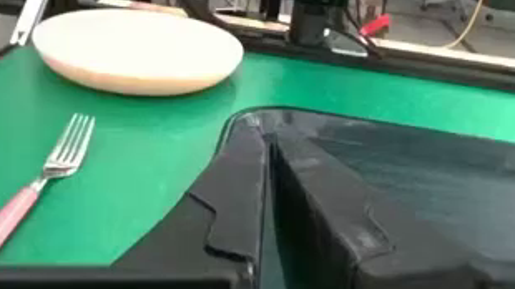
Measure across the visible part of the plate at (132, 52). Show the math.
Real size ≈ 23.5 cm
Edges: (33, 43), (240, 62)
Apparent size = sqrt((240 - 33)^2 + (62 - 43)^2) = 208 px
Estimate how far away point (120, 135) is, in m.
0.502
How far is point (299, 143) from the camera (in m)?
0.096
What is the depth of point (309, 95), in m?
0.648
